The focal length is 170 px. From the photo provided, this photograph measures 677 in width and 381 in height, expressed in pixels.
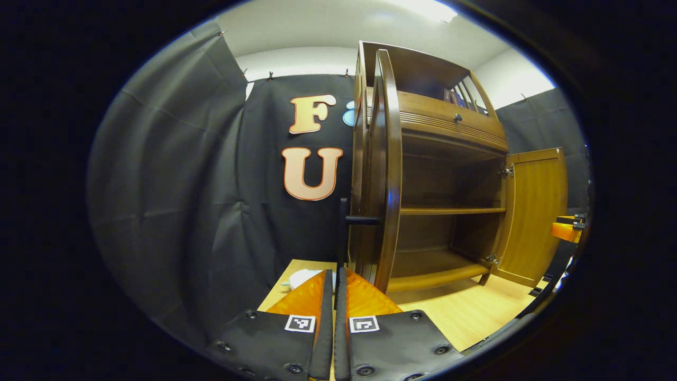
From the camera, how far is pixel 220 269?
0.642 metres

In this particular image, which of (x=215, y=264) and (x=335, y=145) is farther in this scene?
(x=335, y=145)

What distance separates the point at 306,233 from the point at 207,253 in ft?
1.953

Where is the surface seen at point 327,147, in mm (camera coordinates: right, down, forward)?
(-53, -292, 929)

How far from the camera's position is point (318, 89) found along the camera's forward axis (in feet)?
3.110

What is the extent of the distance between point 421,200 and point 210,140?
1.082 metres

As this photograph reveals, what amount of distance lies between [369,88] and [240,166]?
2.681 feet

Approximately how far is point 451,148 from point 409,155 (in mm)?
269

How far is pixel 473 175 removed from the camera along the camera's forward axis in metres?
0.608

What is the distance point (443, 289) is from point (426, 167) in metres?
0.625

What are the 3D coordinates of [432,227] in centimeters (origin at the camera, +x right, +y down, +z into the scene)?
(50.3, 20.6, 76.9)

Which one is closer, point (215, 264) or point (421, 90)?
point (215, 264)

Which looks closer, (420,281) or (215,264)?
(420,281)

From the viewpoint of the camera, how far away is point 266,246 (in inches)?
37.40

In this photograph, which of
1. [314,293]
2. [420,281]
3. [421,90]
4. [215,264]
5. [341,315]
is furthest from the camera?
[421,90]

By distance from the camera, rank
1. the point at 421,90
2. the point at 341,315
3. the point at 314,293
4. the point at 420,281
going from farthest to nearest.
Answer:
1. the point at 421,90
2. the point at 420,281
3. the point at 314,293
4. the point at 341,315

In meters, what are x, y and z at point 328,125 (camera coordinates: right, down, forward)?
(-0.051, -0.455, 0.924)

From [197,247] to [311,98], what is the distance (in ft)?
3.797

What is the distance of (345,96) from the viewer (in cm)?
93.3

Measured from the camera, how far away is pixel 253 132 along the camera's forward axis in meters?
0.902

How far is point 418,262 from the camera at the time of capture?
645mm

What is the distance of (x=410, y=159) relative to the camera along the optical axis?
727 millimetres

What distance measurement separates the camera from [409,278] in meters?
0.515
